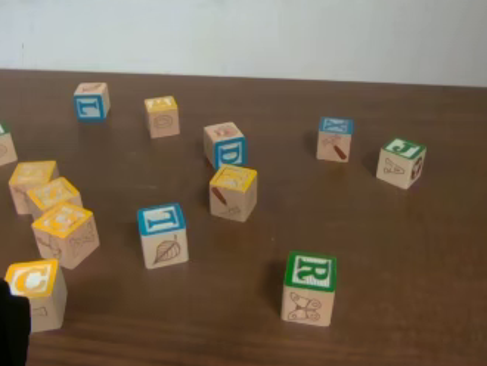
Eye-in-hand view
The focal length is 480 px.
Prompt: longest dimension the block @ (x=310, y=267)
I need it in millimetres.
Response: 42 millimetres.

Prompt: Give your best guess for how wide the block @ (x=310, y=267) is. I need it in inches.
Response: 1.1 inches.

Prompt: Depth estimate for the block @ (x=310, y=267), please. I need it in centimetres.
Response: 29.5 centimetres.

